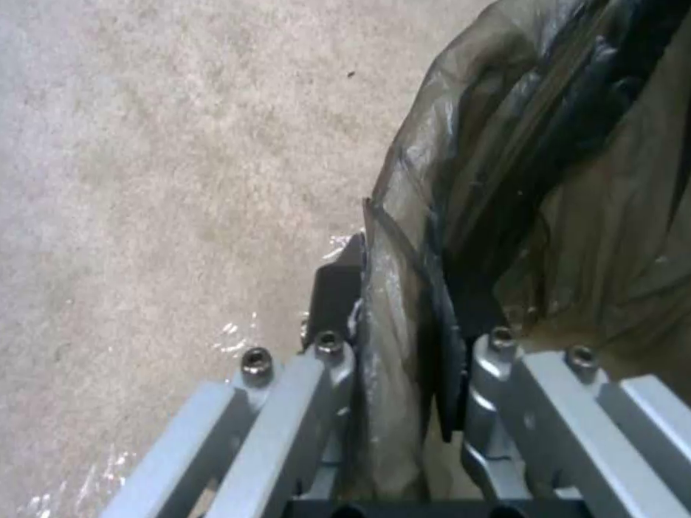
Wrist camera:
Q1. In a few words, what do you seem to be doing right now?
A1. Gripping the edge of a plastic bag

Q2. What is the direct line distance between the trash can seen at 555,155 and the point at 21,327?
A2. About 424 mm apart.

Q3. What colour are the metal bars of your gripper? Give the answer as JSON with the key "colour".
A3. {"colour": "silver"}

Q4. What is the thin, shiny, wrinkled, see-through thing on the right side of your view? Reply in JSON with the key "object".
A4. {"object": "plastic bag"}

Q5. If you stretched a string from the point at 46,24 straight to the point at 21,135, how long would it be?
A5. Roughly 143 mm.

